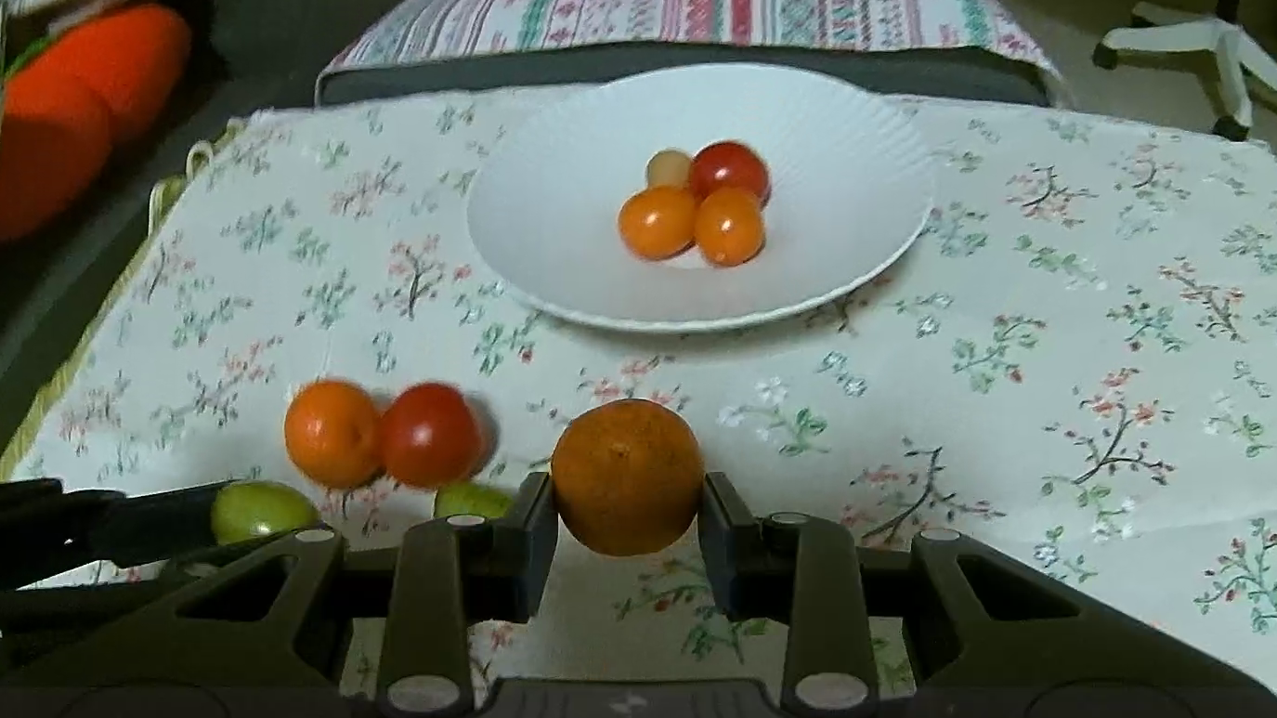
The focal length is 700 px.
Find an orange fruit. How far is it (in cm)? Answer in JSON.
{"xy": [629, 463], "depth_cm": 13.4}
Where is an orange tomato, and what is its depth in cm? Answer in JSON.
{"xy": [726, 225], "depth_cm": 29.0}
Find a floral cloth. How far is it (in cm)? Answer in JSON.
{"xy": [1114, 367], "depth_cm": 23.8}
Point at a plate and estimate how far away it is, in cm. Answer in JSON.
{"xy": [845, 158], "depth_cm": 31.8}
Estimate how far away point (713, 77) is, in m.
0.371
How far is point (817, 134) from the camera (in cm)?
33.6
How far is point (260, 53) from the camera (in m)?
0.558
